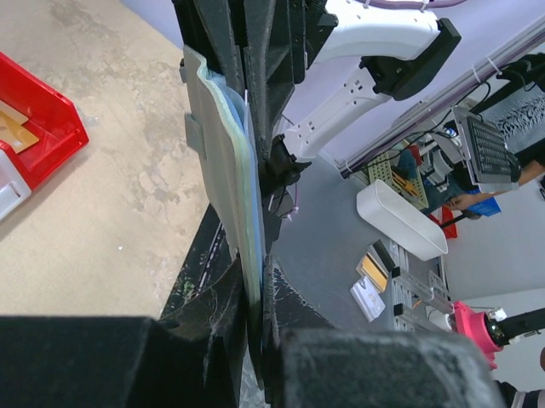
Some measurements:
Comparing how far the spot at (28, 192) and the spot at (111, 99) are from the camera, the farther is the spot at (111, 99).
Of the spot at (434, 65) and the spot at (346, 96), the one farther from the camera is the spot at (346, 96).
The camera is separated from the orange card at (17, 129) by 18in.
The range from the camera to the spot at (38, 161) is 17in.
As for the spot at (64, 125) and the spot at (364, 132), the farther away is the spot at (364, 132).
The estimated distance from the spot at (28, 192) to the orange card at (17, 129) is 5in.
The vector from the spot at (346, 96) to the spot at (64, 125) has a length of 17in.
